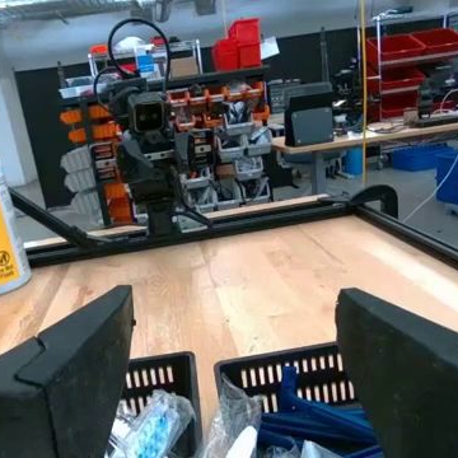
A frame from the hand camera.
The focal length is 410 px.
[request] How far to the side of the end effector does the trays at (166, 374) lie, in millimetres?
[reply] Left by 31 mm
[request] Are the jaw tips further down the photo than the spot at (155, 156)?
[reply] Yes
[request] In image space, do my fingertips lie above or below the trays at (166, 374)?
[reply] Above
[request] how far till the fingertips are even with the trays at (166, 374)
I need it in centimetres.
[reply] ~16.4 cm
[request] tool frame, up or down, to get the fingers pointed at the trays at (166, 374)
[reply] Down
